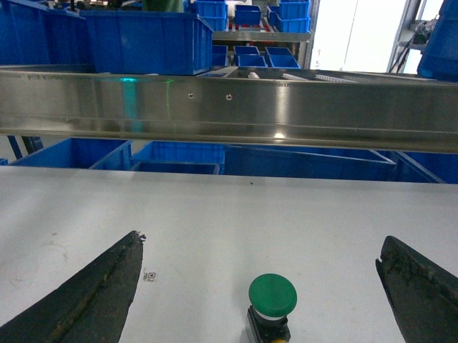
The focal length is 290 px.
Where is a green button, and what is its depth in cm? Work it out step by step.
Location: (273, 294)
Edges: (249, 295), (296, 295)
Span in the image = 296 - 249 = 47 px
Physical span ~ 3.7 cm
Distance from the camera = focal length * physical span / span in the image = 290 * 3.7 / 47 = 22.8 cm
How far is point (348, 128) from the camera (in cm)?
43.4
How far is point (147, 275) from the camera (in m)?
0.327
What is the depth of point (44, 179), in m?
0.500
